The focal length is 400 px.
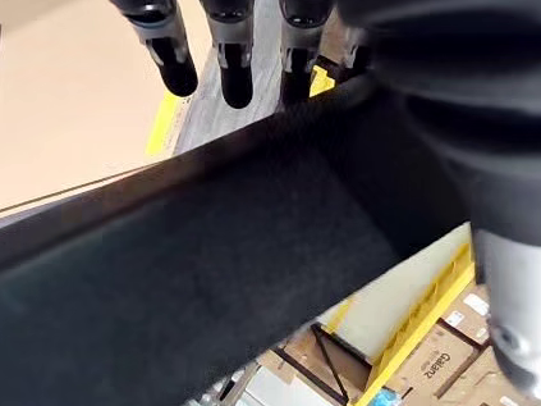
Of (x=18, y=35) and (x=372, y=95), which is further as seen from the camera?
(x=18, y=35)

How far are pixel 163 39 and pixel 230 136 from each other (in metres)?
0.056

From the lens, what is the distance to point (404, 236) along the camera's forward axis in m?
0.107

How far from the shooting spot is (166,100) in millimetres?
519

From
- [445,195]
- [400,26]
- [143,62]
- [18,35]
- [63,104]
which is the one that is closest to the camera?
[400,26]

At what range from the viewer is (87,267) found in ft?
0.296

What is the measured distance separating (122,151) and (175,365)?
452mm

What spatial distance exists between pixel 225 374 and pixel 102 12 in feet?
1.167

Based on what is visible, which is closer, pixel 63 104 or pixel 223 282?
pixel 223 282

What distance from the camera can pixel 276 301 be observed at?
0.318 feet

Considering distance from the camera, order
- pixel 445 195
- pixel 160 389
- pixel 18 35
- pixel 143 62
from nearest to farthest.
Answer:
pixel 160 389 → pixel 445 195 → pixel 18 35 → pixel 143 62

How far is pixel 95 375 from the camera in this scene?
3.43 inches

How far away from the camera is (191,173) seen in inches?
3.92

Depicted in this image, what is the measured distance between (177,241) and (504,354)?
0.266 feet

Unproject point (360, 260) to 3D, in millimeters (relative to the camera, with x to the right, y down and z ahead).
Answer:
(23, 15, 103)

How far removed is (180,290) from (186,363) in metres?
0.016

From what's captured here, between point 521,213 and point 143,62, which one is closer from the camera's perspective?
point 521,213

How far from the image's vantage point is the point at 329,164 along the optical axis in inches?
4.19

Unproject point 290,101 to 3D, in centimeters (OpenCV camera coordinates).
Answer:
(1.0, -4.9, 18.9)

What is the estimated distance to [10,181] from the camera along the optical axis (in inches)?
14.84

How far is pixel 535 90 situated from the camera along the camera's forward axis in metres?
0.048

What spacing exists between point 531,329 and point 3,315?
0.110 m

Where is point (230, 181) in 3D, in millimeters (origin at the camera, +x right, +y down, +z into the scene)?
(-10, -5, 100)
